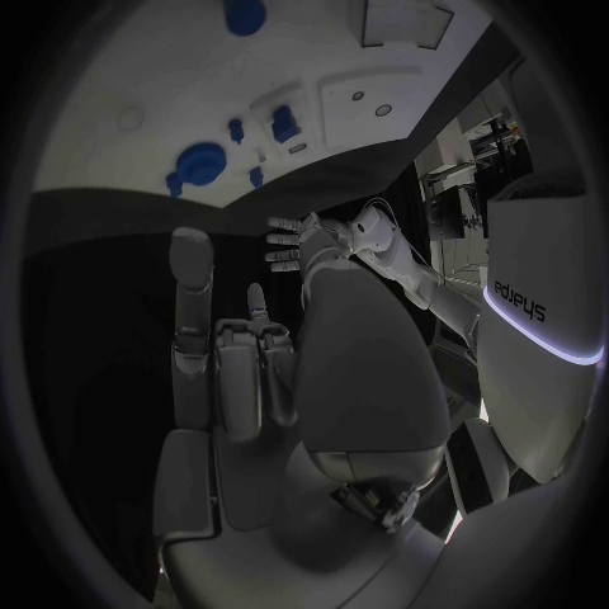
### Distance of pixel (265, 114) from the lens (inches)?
5.0 inches.

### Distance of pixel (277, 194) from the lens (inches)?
14.9 inches.

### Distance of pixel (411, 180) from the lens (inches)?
47.5 inches.

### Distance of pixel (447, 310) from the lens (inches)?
16.2 inches.

